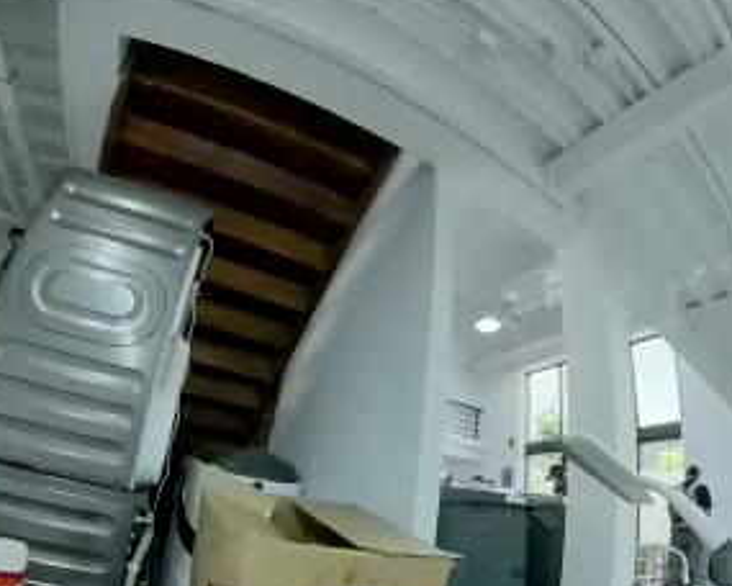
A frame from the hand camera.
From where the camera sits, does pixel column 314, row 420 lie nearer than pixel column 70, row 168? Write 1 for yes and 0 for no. 0
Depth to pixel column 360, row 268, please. 2.21 metres
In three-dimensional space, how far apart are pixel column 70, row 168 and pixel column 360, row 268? 1.49 metres
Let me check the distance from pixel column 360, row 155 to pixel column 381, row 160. 0.10 metres
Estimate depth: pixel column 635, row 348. 5.02 metres
